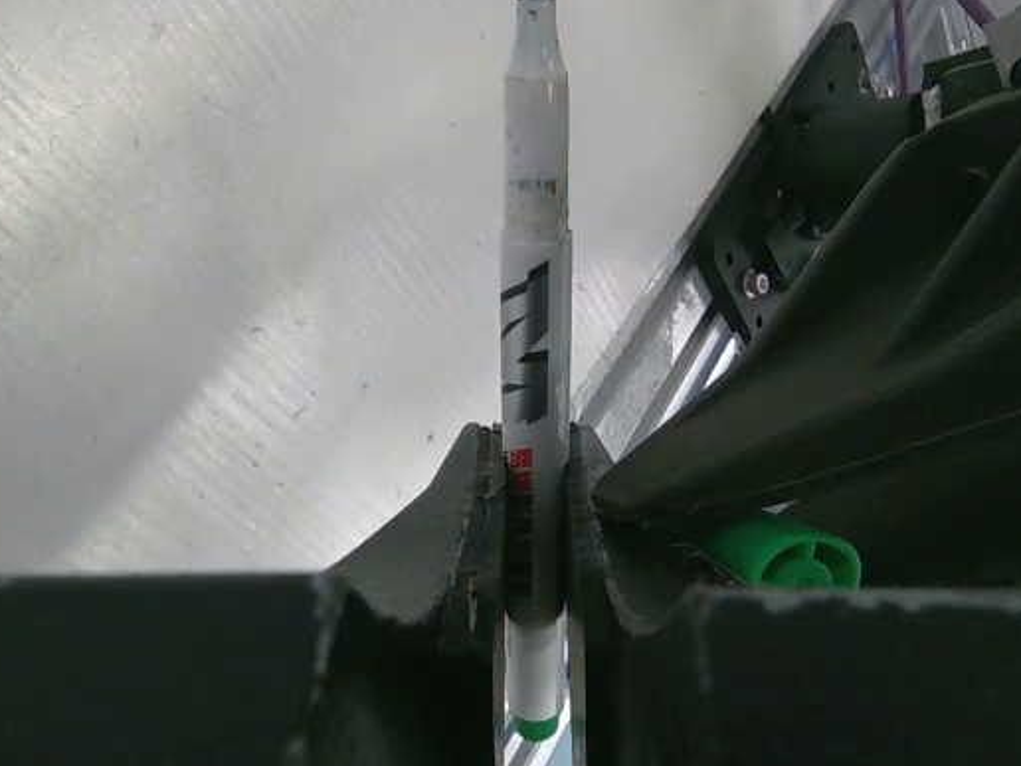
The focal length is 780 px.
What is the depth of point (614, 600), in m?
0.07
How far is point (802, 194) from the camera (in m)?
0.38
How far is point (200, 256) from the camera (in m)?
0.19
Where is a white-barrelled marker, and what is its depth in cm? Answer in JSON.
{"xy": [537, 236], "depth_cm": 10.2}
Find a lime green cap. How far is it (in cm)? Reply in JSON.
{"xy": [770, 553], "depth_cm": 8.0}
